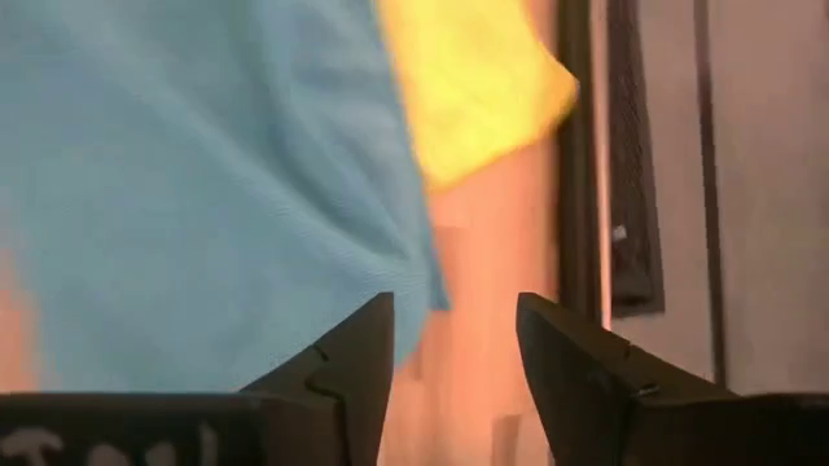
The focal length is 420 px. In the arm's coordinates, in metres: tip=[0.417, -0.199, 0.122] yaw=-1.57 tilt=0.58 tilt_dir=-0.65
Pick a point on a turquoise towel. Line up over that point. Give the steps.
Turquoise towel: at (214, 220)
Where the gripper would land: (348, 289)
Gap right in the image ≈ -0.069 m
Gap up in the image ≈ 0.036 m
Image right, in the arm's axes = (cos(yaw), sin(yaw)) = (cos(-1.57), sin(-1.57)) = (0.001, -1.000)
Image up, in the arm's axes = (-sin(yaw), cos(yaw)) = (1.000, 0.001)
Move = gap right × image right + gap up × image up = -0.069 × (0.001, -1.000) + 0.036 × (1.000, 0.001) = (0.036, 0.069) m
Target = tip + move = (0.417, -0.199) + (0.036, 0.069) = (0.453, -0.130) m
Length of the move = √(0.036² + 0.069²) = 0.078 m
Lined up before moving (within 0.02 m)? 0.078 ≥ 0.02, so no
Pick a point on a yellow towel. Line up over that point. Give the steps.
Yellow towel: at (487, 86)
Where the gripper would land: (348, 289)
Gap right in the image ≈ 0.088 m
Gap up in the image ≈ 0.131 m
Image right, in the arm's axes = (cos(yaw), sin(yaw)) = (cos(-1.57), sin(-1.57)) = (0.001, -1.000)
Image up, in the arm's axes = (-sin(yaw), cos(yaw)) = (1.000, 0.001)
Move = gap right × image right + gap up × image up = 0.088 × (0.001, -1.000) + 0.131 × (1.000, 0.001) = (0.131, -0.088) m
Target = tip + move = (0.417, -0.199) + (0.131, -0.088) = (0.548, -0.287) m
Length of the move = √(0.131² + (-0.088)²) = 0.158 m
Lined up before moving (within 0.02 m)? 0.158 ≥ 0.02, so no
